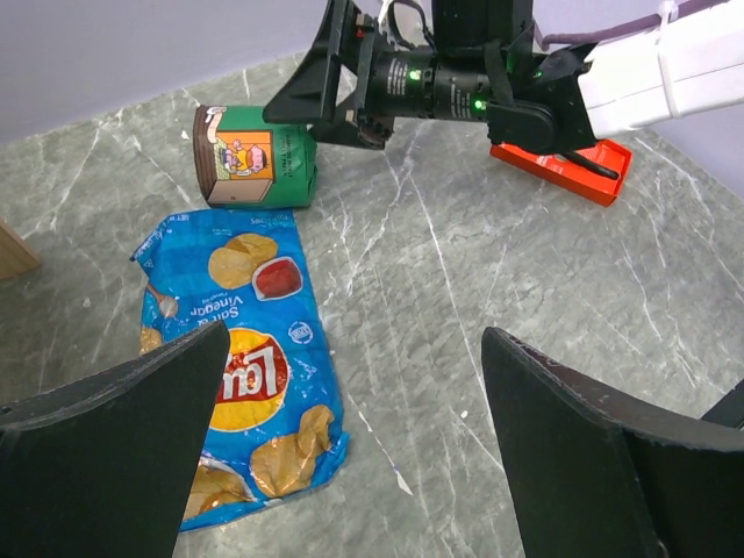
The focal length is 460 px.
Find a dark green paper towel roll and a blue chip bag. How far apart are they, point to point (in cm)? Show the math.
Dark green paper towel roll: pixel (254, 163), depth ≈ 45.7 cm
Blue chip bag: pixel (215, 264), depth ≈ 47.4 cm
Gap in the image plane ≈ 11.0 cm
Depth gap = 47.4 − 45.7 = 1.7 cm
Distance = √(gap in the image plane² + depth gap²) = √(11.0² + 1.7²) = 11.1 cm
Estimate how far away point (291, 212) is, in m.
0.531
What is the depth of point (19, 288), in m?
0.465
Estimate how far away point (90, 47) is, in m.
0.542
